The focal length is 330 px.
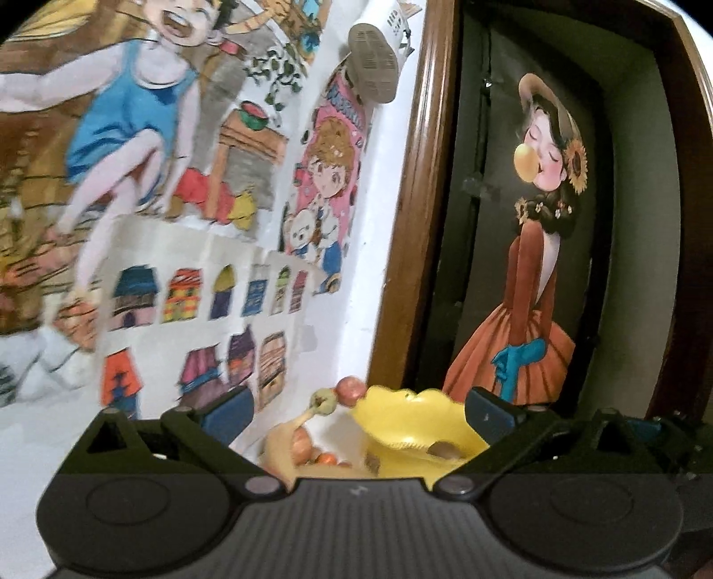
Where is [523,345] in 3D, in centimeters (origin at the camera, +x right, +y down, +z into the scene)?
(55.9, 12.5, 102.0)

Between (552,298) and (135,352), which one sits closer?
(135,352)

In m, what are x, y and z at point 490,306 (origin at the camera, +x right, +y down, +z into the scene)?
(0.406, -0.006, 0.960)

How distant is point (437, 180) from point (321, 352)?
452 millimetres

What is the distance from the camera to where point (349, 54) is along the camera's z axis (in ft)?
1.371

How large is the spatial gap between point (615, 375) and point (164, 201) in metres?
1.617

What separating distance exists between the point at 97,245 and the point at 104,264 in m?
0.015

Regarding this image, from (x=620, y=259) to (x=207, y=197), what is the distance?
167.9 cm

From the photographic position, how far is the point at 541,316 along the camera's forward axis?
1024 millimetres

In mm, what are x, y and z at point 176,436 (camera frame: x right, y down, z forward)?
(-50, 35, 76)

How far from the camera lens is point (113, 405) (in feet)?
0.649

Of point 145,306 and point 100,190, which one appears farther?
point 145,306

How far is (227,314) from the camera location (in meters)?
0.319

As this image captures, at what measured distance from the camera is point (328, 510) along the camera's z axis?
0.051 m

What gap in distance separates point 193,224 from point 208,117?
9.7 cm

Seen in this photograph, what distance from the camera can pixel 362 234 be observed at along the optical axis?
0.710 metres

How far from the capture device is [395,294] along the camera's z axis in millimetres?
705

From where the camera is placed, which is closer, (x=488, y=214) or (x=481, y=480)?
(x=481, y=480)

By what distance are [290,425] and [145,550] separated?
1.193 ft

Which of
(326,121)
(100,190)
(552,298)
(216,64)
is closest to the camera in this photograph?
(100,190)

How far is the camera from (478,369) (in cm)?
98.9

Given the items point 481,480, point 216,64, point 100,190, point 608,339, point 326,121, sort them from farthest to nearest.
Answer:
point 608,339
point 326,121
point 216,64
point 100,190
point 481,480

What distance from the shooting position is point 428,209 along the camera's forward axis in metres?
0.675
